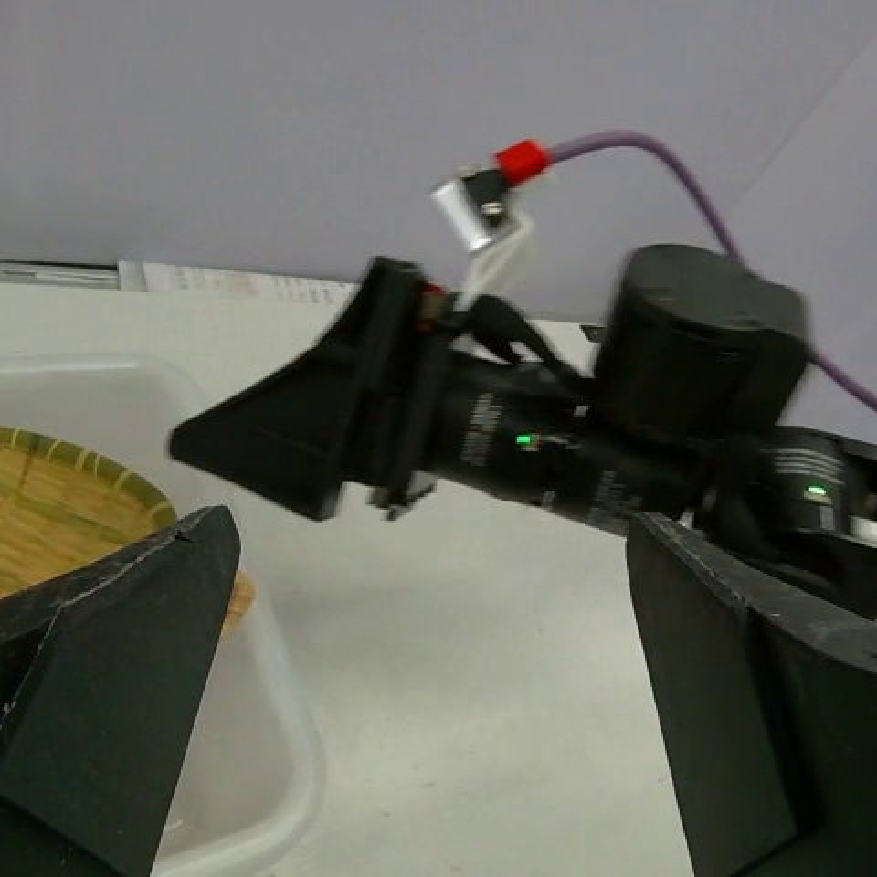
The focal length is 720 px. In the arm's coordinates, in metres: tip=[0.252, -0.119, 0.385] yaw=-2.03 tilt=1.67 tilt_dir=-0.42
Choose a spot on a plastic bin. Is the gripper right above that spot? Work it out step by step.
Plastic bin: at (251, 781)
Spot straight below the gripper: (204, 851)
Error right in the image ≈ 0.020 m
Error up in the image ≈ 0.045 m
Image right, in the arm's axes = (cos(yaw), sin(yaw)) = (cos(-2.03), sin(-2.03)) = (-0.443, -0.896)
Image up, in the arm's axes = (-sin(yaw), cos(yaw)) = (0.896, -0.443)
Move = error right × image right + error up × image up = 0.020 × (-0.443, -0.896) + 0.045 × (0.896, -0.443) = (0.031, -0.038) m
New position = tip + move = (0.252, -0.119) + (0.031, -0.038) = (0.283, -0.157) m
Length of the move = √(0.031² + (-0.038)²) = 0.049 m
Lined up (within 0.02 m)? 0.049 ≥ 0.02, so no
